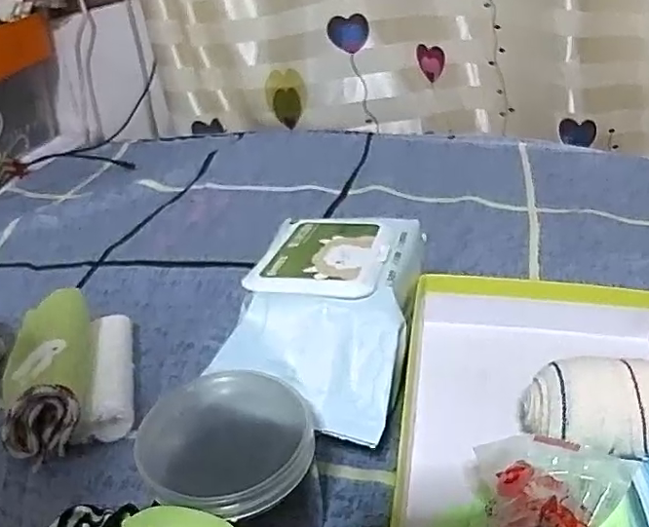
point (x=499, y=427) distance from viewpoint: 28.2 cm.
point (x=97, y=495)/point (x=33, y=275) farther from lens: Point (x=33, y=275).
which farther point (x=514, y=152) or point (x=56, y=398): Point (x=514, y=152).
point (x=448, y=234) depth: 46.1 cm.
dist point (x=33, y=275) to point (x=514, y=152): 48.5 cm.
